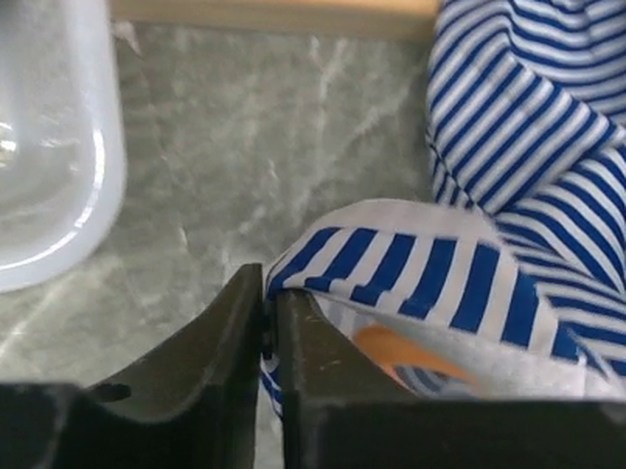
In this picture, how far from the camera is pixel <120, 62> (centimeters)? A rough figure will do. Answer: 29 cm.
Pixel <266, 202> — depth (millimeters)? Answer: 318 mm.
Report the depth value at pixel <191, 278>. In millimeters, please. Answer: 307 mm.
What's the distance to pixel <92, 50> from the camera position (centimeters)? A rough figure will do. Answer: 19 cm.
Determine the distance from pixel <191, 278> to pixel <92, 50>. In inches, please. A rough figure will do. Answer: 6 in.
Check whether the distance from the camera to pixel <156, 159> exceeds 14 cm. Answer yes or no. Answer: Yes.
